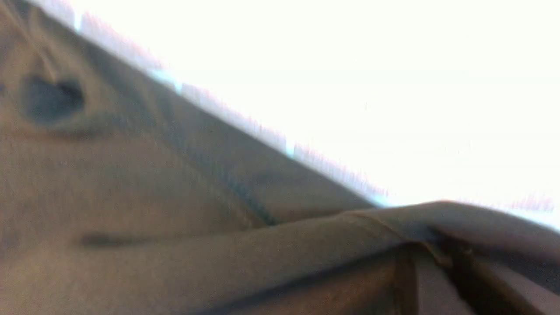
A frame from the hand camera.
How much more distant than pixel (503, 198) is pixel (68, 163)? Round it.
3 centimeters
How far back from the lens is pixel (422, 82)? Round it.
14 centimeters
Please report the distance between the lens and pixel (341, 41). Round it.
15 centimeters
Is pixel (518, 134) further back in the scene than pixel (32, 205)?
no
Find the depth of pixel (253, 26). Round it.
15 centimeters
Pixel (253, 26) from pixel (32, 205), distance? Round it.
11 centimeters
